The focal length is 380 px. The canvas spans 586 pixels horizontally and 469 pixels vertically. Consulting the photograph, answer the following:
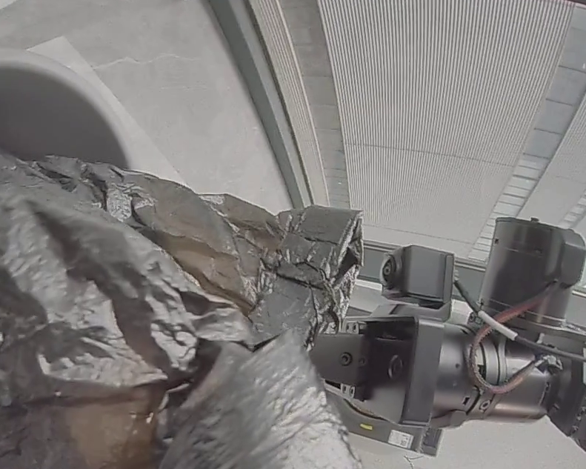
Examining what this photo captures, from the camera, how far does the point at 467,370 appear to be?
0.717 feet

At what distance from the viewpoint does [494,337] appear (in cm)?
23.6

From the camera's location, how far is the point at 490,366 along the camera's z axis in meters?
0.224

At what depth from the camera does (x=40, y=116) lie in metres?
0.208

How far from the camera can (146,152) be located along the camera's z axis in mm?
624

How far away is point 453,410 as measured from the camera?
0.705 ft

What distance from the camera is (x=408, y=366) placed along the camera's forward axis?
0.194m

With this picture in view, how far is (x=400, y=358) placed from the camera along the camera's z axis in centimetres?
20.4
